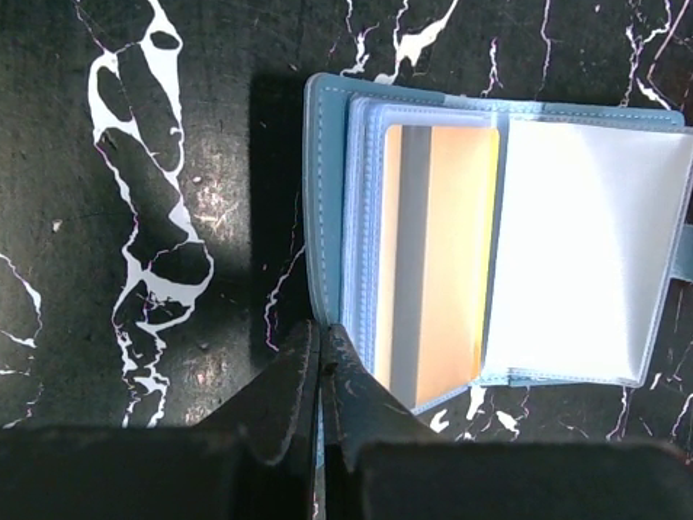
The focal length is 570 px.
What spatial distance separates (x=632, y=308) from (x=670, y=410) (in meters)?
0.11

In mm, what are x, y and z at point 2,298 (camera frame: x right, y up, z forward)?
(-92, -10, 146)

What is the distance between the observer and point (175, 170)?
0.517 ft

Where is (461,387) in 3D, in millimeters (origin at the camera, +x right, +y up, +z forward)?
(39, -43, 194)

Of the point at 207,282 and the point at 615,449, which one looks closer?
the point at 615,449

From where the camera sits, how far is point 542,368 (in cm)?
20.8

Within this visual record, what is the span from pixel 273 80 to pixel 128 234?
0.06 metres

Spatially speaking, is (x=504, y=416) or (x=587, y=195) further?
(x=504, y=416)

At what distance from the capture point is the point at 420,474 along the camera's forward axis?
41 millimetres

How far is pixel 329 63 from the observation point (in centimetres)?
16.9

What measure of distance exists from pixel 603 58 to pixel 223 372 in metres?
0.17

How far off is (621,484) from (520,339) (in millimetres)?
179

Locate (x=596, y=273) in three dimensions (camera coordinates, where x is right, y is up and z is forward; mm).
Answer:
(84, -5, 194)

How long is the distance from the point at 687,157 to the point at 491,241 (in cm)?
6.5

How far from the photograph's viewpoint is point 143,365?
165 millimetres

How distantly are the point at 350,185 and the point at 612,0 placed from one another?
0.14 meters

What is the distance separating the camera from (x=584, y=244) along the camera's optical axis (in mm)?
191

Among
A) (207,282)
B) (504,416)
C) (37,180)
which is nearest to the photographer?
(37,180)

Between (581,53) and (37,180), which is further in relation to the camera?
(581,53)

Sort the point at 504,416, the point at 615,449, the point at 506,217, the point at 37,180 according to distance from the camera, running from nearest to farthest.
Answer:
the point at 615,449
the point at 37,180
the point at 506,217
the point at 504,416

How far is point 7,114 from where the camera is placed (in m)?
0.14

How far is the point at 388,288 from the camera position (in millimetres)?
154

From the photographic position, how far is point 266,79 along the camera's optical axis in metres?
0.16
